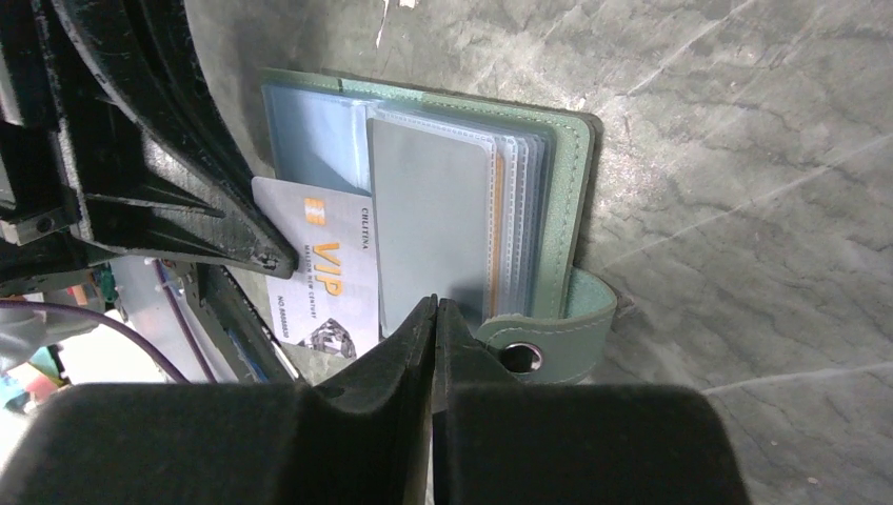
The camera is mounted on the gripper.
Does moving the gripper forward 1 cm result in the fingertips passing the grey card at (429, 165)? Answer: No.
is the white VIP card at (323, 302) on the left or right of the robot's hand in this shot? Answer: Left.
Would the gripper fingertips undershoot the white VIP card at (323, 302) given a forward move of 1 cm? Answer: Yes.
To get to the white VIP card at (323, 302), what vertical direction in the photo does the grey card at (429, 165) need to move in? Answer: Down.
